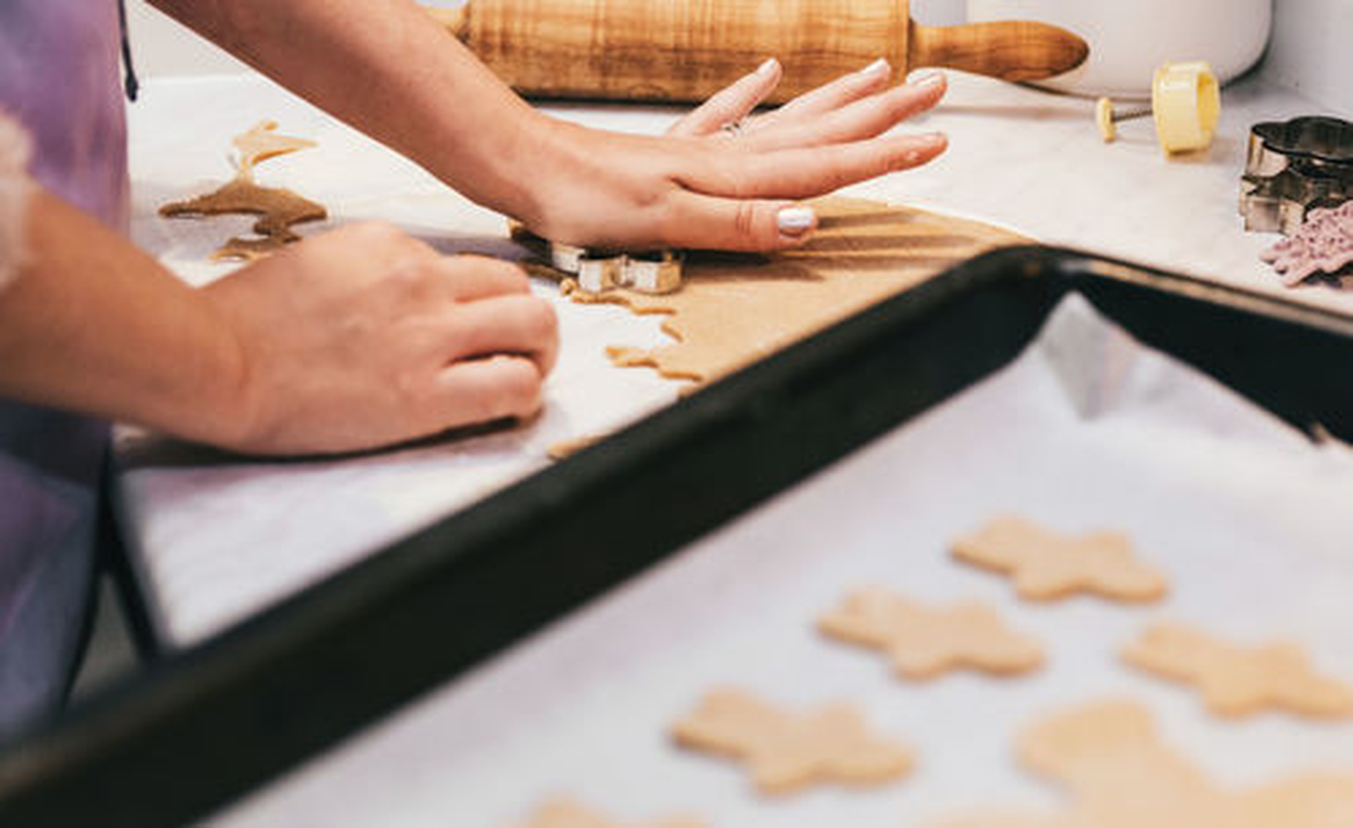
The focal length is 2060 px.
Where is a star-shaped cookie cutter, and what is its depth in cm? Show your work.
Position in the image: (602, 266)
Edge pixels: (512, 236), (680, 280)
Apparent size = √((680 - 512)² + (280 - 236)²) = 174 px
True size ≈ 7.0 cm
Distance from the camera = focal length · true size / apparent size = 2060 · 7.0 / 174 = 82.9 cm
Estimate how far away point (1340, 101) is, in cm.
107.4
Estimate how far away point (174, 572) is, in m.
0.66
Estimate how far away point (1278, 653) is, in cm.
59.5
